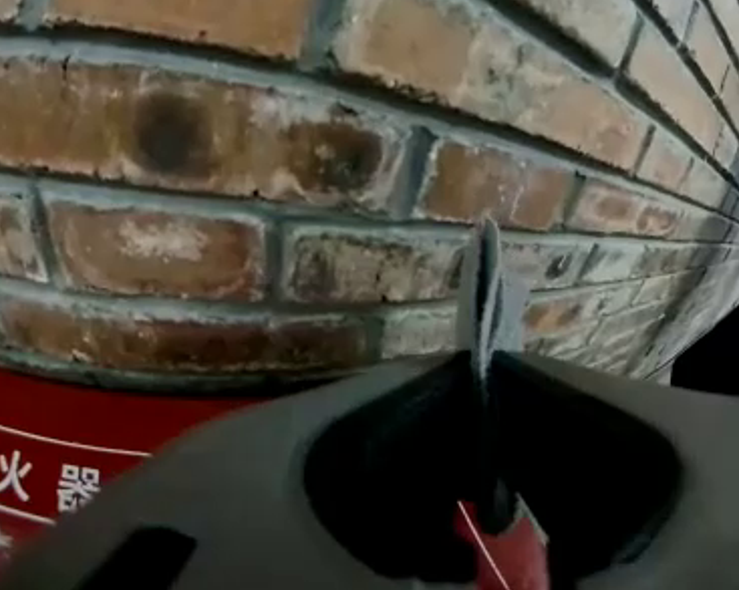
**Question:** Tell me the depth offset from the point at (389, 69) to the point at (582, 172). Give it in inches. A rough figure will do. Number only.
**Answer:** 2

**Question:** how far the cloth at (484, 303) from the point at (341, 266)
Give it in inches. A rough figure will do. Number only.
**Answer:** 4

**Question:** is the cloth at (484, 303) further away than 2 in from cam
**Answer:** Yes

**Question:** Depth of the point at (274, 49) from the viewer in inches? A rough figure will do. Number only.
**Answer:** 4

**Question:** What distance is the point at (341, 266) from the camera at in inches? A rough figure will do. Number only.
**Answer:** 7

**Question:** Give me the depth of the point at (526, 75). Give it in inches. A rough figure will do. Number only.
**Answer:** 4

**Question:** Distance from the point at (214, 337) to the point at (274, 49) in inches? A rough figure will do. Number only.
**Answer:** 6

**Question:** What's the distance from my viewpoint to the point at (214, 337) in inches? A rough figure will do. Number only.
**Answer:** 7

